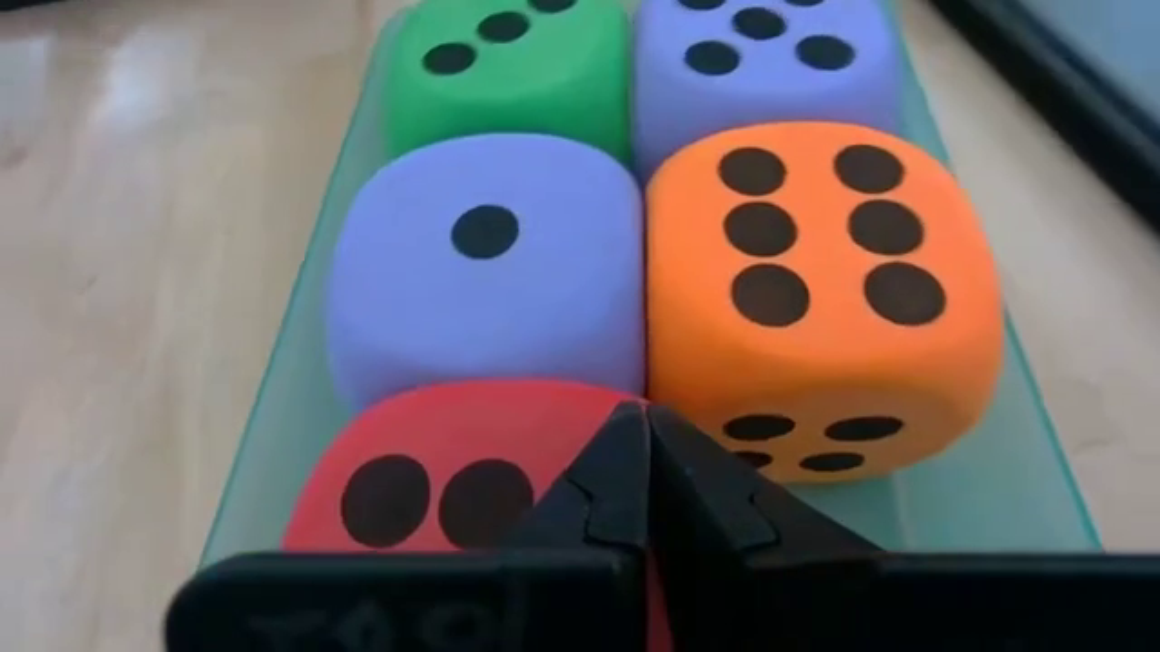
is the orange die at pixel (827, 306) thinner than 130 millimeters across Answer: yes
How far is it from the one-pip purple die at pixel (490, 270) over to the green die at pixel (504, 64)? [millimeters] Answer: 62
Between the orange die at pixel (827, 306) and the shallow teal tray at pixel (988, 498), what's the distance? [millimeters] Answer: 71
